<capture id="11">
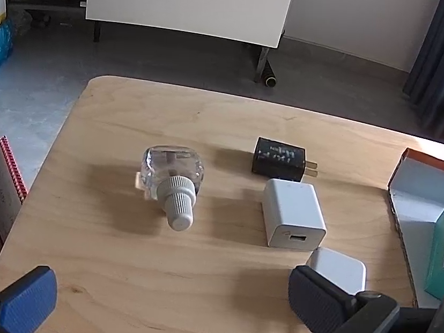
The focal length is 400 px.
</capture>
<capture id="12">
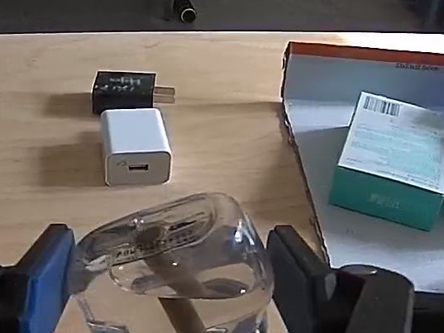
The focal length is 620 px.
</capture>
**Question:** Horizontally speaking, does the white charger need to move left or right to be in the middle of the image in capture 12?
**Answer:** Right.

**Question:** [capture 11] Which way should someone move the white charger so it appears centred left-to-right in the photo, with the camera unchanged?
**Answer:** Left.

